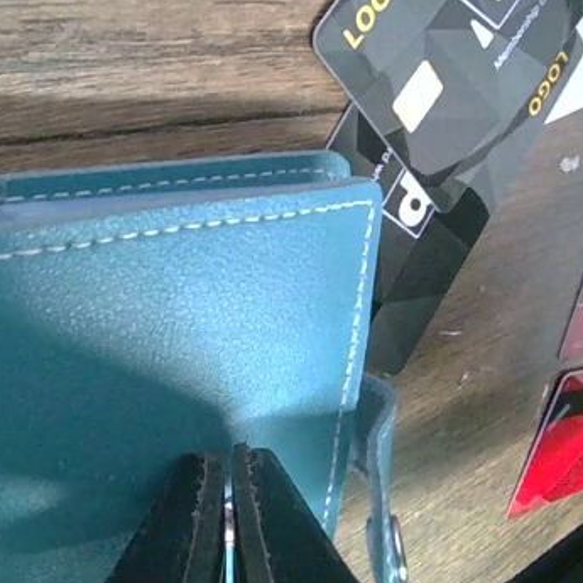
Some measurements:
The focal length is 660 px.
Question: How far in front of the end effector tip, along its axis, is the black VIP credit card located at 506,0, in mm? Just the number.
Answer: 64

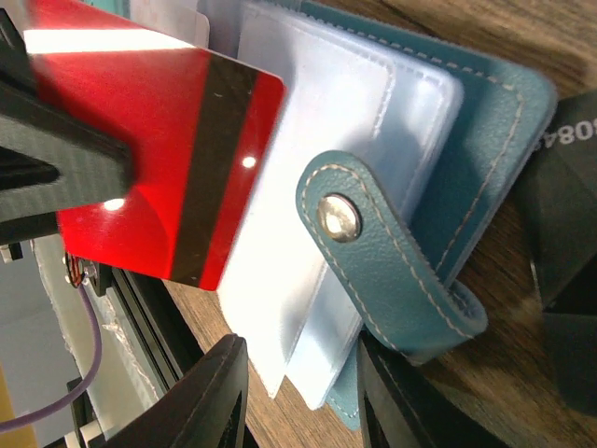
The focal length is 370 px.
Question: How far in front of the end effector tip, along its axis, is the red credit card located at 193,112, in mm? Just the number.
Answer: 16

